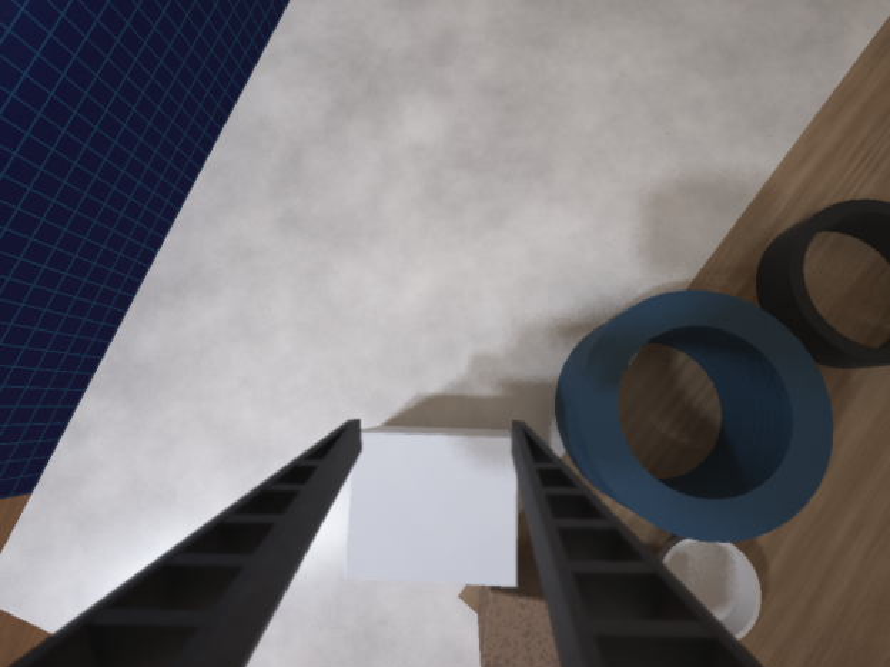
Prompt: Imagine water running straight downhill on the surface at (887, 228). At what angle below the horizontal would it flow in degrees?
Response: 90

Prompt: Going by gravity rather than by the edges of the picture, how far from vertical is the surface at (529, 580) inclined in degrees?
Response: 0

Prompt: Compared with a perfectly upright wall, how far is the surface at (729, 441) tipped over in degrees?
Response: 0

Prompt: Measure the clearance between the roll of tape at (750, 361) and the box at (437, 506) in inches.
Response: 1.1

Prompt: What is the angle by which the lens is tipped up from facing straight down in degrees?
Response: 11

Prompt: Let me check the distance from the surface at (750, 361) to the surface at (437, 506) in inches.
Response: 6.4

